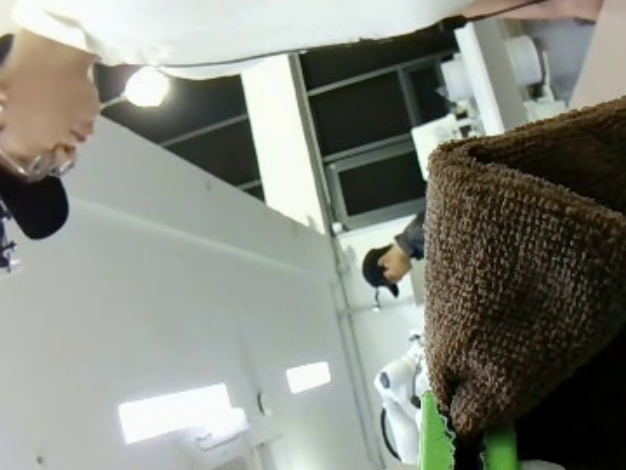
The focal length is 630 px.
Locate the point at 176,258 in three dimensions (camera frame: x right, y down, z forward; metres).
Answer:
(-0.731, 0.124, 3.343)

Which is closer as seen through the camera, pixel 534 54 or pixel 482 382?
pixel 482 382

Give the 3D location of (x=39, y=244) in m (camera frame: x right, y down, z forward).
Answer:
(-1.081, 0.035, 2.352)

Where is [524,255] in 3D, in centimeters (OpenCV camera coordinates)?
(3.6, 0.3, 10.5)

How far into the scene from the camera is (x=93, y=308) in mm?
2565

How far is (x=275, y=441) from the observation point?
3784 mm

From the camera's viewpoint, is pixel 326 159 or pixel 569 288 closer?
pixel 569 288

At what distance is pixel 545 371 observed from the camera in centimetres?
10.5

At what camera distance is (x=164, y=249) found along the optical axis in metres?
3.245

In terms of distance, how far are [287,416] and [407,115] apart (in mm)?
3149

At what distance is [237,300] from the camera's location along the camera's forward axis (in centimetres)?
385.8

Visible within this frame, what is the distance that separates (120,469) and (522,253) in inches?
103.00

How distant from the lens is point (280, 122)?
5.653m

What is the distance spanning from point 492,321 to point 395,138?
5.931 m

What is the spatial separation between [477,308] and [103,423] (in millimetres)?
2562

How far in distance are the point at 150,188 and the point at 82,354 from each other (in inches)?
43.98

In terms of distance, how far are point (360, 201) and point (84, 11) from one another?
5390 millimetres

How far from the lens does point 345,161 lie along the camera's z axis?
6000 millimetres

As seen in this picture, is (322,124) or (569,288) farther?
(322,124)

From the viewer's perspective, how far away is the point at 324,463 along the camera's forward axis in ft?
14.389

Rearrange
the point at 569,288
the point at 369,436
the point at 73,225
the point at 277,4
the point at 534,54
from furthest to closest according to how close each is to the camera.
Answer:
the point at 369,436
the point at 534,54
the point at 73,225
the point at 277,4
the point at 569,288

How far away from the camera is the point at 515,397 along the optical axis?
0.107 m

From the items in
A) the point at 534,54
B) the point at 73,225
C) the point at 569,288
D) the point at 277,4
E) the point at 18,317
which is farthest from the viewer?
the point at 534,54
